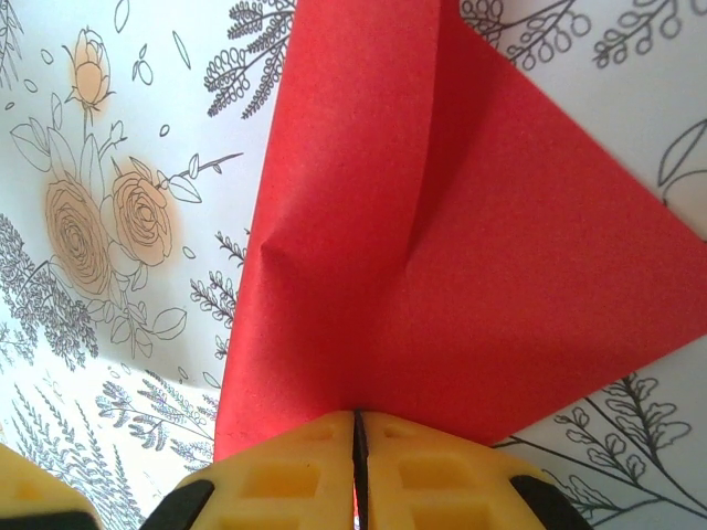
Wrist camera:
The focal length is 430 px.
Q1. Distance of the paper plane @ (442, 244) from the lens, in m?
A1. 0.068 metres

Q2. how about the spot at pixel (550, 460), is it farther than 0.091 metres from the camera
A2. nope

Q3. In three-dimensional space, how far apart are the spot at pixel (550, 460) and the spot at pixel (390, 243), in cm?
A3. 4.5 centimetres

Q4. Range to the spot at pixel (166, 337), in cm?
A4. 12.7 centimetres

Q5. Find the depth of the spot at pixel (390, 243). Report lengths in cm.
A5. 7.1 centimetres

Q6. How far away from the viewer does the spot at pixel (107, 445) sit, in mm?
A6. 178 millimetres

